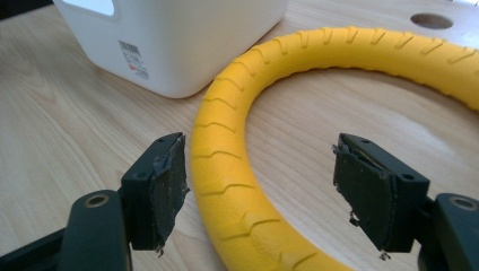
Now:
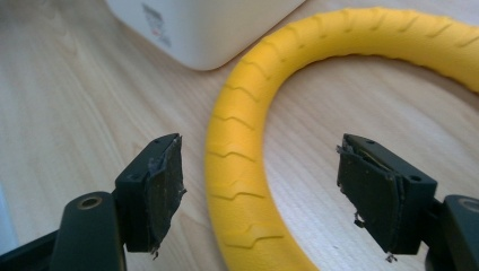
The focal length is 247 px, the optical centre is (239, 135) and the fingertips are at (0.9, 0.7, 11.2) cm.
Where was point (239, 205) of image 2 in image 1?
[230, 197]
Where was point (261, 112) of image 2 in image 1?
[240, 117]
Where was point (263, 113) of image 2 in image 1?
[243, 118]
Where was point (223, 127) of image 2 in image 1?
[205, 132]
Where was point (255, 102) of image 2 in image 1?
[233, 109]
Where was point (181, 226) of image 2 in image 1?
[174, 244]
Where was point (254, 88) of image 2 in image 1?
[231, 98]
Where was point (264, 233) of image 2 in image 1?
[260, 217]
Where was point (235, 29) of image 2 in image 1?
[206, 56]
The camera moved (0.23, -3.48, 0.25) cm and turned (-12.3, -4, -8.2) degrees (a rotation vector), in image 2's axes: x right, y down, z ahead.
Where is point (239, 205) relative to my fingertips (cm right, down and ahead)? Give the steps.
Match in image 1: (230, 197)
Lens distortion: small
With the camera's turn undone = (230, 197) rotated by (12.3, 4, 8.2) degrees = (243, 142)
Parallax in y = 142 − 205 = -63 px
Pixels from centre = 142 − 135 = 7 px
Depth = (focal length × move down − pixels from centre × move ahead) / parallax = (247 × (-3.48) − 7 × 0.25) / (-63) = (-859.56 − 1.75) / (-63) = -861.31 / (-63) = 13.7 cm
Right of the camera = (x − centre x) × depth / focal length = (239 − 239) × 13.7 / 247 = 0.0 cm
Down from the camera = (y − centre y) × depth / focal length = (205 − 135) × 13.7 / 247 = 3.9 cm
From the fingertips = (right, down, depth) − fingertips = (0.0, 3.9, 13.7) − (0.9, 0.7, 11.2) = (-0.9, 3.2, 2.5) cm
Between the fingers? no
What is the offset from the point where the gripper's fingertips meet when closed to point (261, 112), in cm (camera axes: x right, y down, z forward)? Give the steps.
Match in image 1: (240, 117)
Lens distortion: small
With the camera's turn undone = (240, 117) rotated by (12.3, 4, 8.2) degrees = (264, 64)
Parallax in y = 64 − 112 = -48 px
Pixels from centre = 64 − 135 = -71 px
Depth = (focal length × move down − pixels from centre × move ahead) / parallax = (247 × (-3.48) − (-71) × 0.25) / (-48) = (-859.56 − (-17.75)) / (-48) = -841.81 / (-48) = 17.5 cm
Right of the camera = (x − centre x) × depth / focal length = (261 − 239) × 17.5 / 247 = 1.6 cm
Down from the camera = (y − centre y) × depth / focal length = (112 − 135) × 17.5 / 247 = -1.6 cm
From the fingertips = (right, down, depth) − fingertips = (1.6, -1.6, 17.5) − (0.9, 0.7, 11.2) = (0.7, -2.3, 6.3) cm
Between the fingers? no
